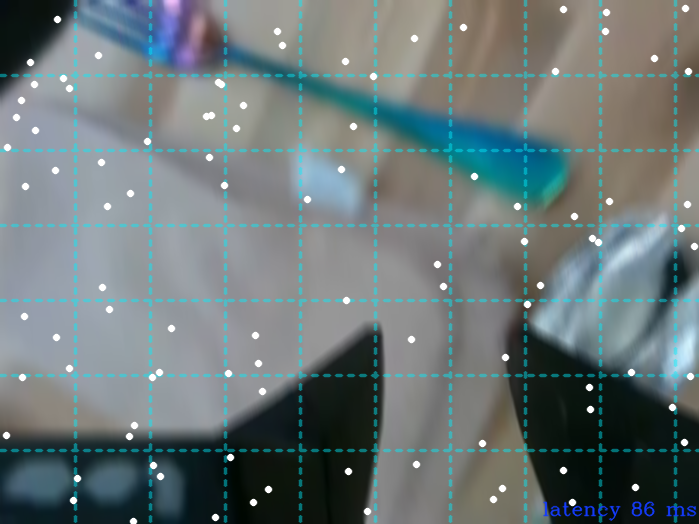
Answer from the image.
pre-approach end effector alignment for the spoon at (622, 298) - right by 2 inches, up by 0 inches
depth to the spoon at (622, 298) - 5 inches
